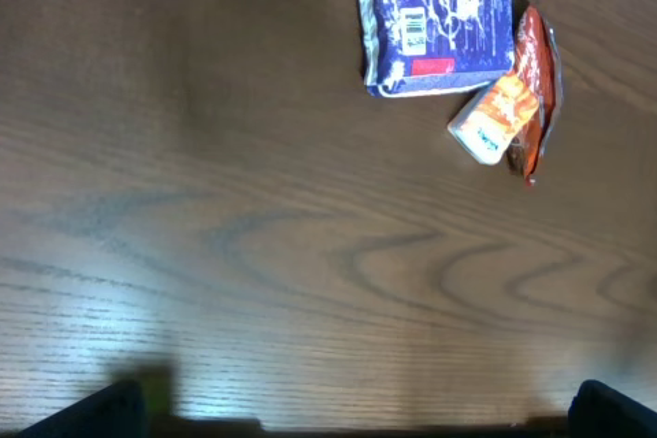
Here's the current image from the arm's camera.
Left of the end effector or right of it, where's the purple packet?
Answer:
right
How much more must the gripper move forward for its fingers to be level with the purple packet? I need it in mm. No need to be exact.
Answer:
312
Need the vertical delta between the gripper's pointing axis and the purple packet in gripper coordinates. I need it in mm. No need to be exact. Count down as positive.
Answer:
-64
